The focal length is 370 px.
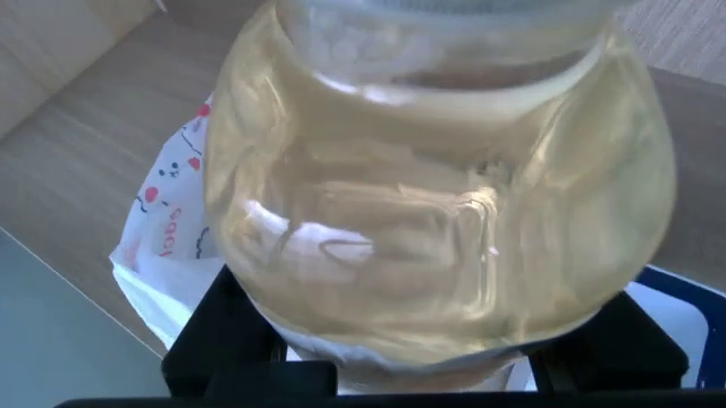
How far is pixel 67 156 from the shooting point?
0.421 m

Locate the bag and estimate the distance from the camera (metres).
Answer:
(170, 227), 0.283 metres

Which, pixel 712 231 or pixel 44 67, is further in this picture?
pixel 44 67

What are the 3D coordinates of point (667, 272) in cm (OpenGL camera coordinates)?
(24.5, -5.7, -29.2)

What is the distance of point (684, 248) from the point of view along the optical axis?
0.990 ft

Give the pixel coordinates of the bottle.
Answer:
(441, 194)

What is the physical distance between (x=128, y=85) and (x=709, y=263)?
2.086 ft

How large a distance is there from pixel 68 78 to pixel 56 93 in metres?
0.023

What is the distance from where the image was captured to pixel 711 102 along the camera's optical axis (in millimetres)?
368

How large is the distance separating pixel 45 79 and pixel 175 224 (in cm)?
32.4

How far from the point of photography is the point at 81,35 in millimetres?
452

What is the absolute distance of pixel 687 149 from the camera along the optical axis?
1.146 feet

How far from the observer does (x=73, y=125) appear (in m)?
0.448

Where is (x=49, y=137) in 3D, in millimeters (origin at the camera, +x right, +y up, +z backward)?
(-370, 75, -441)

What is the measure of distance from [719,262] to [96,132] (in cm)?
62.9

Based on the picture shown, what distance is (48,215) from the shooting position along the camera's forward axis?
0.382m

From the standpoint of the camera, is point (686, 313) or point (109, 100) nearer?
point (686, 313)

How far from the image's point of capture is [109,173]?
40.2 cm
